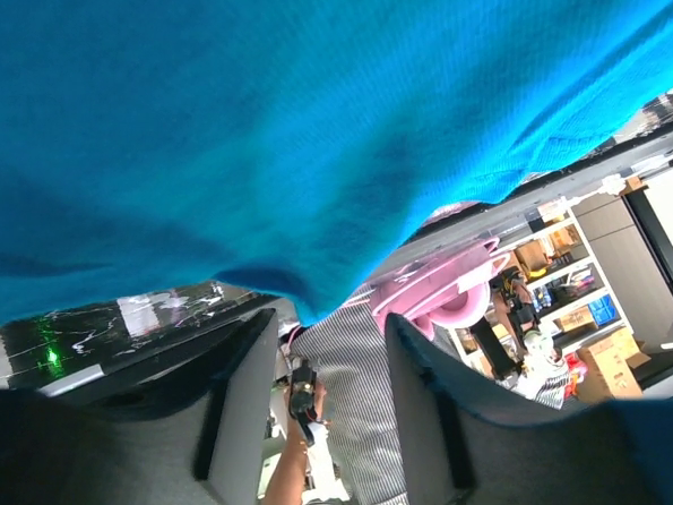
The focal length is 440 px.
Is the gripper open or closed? Partly open
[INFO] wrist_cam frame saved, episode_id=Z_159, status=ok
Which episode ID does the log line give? The log line gives the episode ID as Z_159.
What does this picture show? A gripper's two grey fingers reach toward a large piece of bright blue fabric, with a person in striped clothing, a pink container and cluttered shelves in the background.
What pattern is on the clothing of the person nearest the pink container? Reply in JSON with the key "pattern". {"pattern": "stripes"}
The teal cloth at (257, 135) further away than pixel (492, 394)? no
